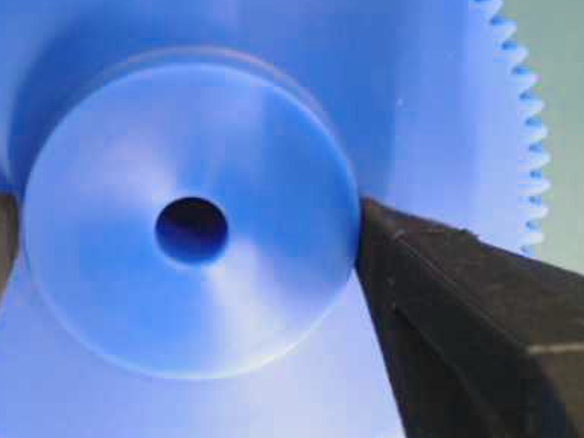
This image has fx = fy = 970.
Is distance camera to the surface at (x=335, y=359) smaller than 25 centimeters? yes
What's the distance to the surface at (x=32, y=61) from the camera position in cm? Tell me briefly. Maybe 14.9 centimeters.
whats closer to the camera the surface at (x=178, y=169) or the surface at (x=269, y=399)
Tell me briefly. The surface at (x=178, y=169), by the look of it.
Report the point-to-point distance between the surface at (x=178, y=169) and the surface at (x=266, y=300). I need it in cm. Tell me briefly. Close to 2.7 centimeters.
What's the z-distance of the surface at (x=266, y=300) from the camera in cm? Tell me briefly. Roughly 15.9 centimeters from the viewpoint.
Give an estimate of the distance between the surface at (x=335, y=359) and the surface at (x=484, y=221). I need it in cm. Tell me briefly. Estimated: 3.7 centimeters.
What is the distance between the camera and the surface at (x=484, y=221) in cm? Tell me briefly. Depth: 16.8 centimeters.
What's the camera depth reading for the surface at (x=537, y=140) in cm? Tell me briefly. 16.6 centimeters or so.
